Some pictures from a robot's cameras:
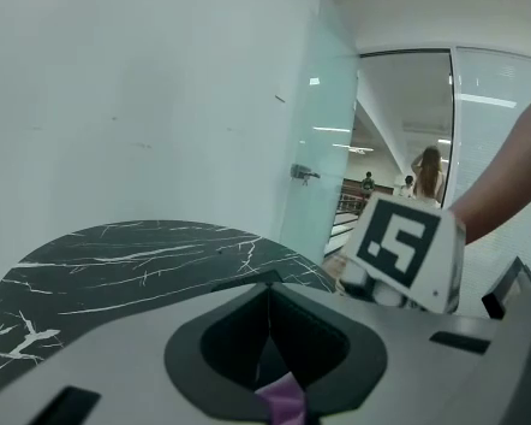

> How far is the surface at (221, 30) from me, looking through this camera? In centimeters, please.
~57.5 centimeters
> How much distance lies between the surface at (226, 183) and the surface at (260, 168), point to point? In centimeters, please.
~21.8 centimeters
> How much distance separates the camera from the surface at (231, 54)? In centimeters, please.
~65.4 centimeters
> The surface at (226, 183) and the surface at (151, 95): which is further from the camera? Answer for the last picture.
the surface at (226, 183)
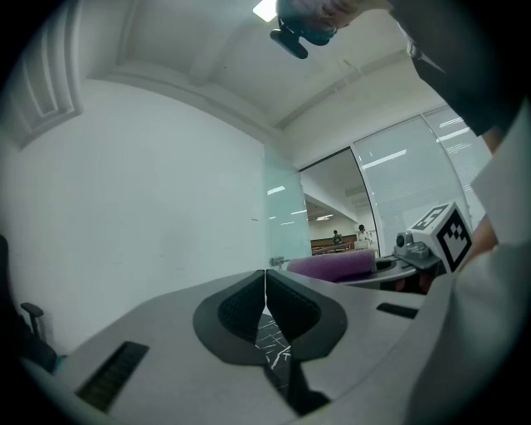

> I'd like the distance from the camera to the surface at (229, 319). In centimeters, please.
~6.2 centimeters
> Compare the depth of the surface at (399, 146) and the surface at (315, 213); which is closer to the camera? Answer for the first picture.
the surface at (315, 213)
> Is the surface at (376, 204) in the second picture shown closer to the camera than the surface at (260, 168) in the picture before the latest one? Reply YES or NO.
NO
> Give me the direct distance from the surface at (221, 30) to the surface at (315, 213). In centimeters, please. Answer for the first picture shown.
~134.2 centimeters
